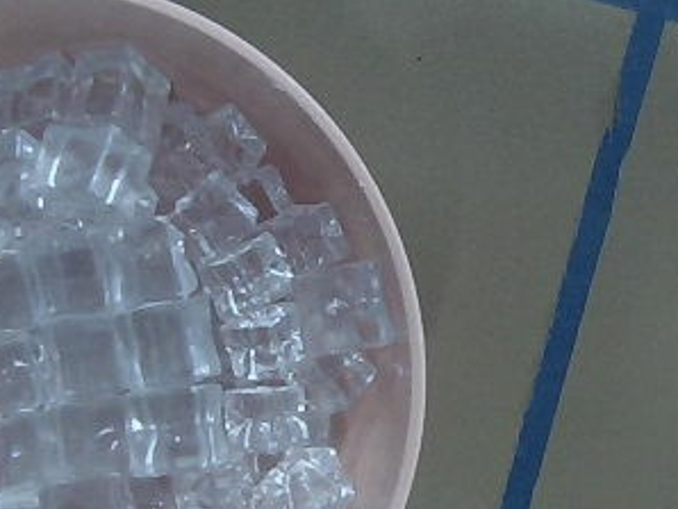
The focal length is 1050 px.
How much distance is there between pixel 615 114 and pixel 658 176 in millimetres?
25

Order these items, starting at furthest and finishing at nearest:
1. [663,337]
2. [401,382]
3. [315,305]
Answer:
[663,337]
[315,305]
[401,382]

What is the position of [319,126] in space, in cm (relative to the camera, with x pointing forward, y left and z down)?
(26.3, 0.5, -3.2)

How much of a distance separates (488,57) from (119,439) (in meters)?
0.172

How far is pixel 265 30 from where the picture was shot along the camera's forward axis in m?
0.362

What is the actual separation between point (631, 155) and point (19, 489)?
22.0 centimetres

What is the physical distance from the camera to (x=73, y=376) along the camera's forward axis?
0.304m

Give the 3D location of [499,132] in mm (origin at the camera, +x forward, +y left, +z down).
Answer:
(354, -54, -41)

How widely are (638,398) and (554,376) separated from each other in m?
0.030

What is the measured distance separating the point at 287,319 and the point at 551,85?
124 millimetres

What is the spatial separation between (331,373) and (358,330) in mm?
18

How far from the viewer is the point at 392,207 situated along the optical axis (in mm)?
357

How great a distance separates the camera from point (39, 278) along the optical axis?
304 millimetres

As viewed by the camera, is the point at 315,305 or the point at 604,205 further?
the point at 604,205

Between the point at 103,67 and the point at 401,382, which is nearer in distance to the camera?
the point at 401,382

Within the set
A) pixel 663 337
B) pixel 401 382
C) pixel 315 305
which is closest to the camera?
pixel 401 382

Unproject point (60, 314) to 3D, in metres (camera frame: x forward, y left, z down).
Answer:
(0.303, 0.078, 0.017)

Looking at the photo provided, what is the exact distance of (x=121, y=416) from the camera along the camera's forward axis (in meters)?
0.303

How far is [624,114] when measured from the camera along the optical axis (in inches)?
13.81

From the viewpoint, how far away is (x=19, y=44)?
300mm

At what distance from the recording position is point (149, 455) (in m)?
0.304

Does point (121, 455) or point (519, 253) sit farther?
point (519, 253)

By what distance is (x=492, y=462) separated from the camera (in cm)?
35.3
